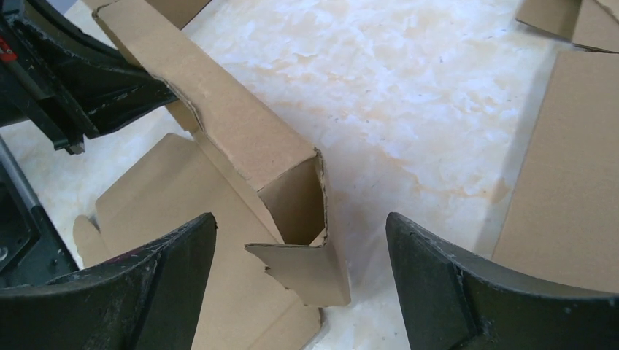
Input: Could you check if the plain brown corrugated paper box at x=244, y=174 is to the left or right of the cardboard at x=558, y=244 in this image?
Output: left
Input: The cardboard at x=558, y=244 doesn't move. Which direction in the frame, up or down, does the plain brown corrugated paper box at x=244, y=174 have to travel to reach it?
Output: down
